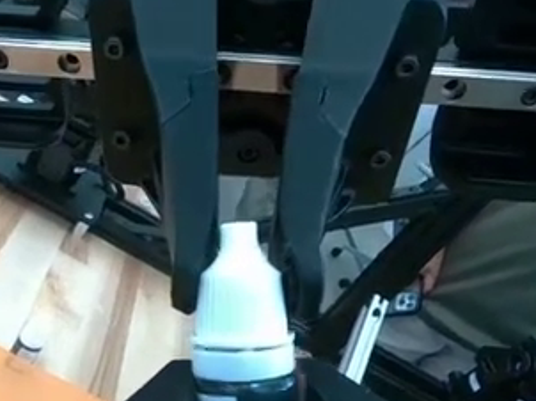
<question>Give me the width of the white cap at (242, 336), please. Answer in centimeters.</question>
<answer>1.4 centimeters, roughly.</answer>
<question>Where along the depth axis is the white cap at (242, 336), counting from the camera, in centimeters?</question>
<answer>The depth is 9.3 centimeters.</answer>
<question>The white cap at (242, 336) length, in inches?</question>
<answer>Approximately 1.1 inches.</answer>
